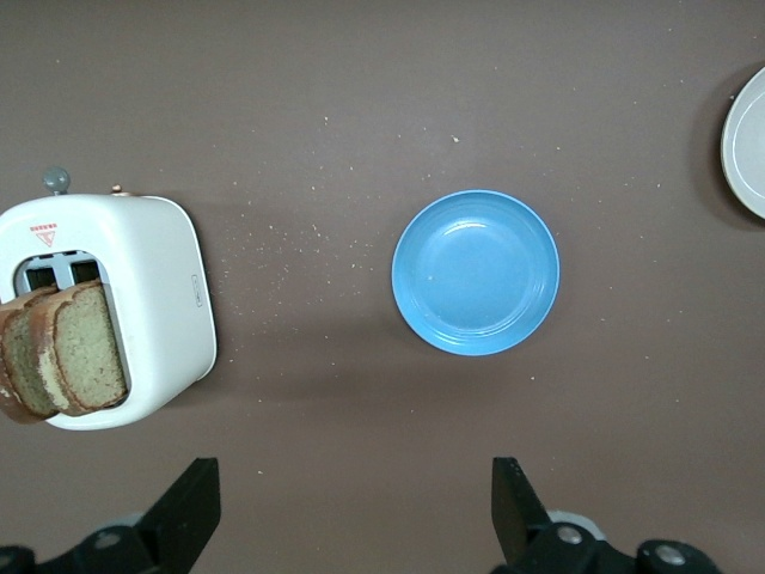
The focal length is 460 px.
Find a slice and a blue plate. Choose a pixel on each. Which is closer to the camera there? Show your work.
Slice: pixel (69, 328), depth: about 37.3 cm
Blue plate: pixel (476, 266), depth: about 56.4 cm
Compare the depths: 37.3 < 56.4
Closer to the camera: slice
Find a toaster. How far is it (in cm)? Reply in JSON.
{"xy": [65, 239], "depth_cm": 40.8}
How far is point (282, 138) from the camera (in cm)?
55.0
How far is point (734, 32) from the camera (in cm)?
52.7
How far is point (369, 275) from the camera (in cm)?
57.5
